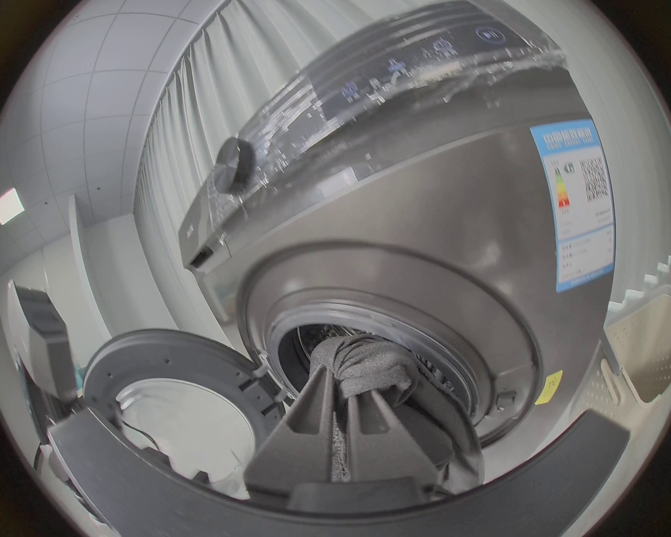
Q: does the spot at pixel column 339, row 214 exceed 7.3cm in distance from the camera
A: yes
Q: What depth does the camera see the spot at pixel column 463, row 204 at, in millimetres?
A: 94mm
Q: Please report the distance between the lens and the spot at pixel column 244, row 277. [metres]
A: 0.228m
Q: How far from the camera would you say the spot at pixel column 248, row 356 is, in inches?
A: 13.2in
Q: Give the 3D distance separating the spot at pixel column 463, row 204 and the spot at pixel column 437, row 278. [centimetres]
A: 5.5cm
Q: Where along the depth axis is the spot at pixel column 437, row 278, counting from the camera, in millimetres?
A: 123mm
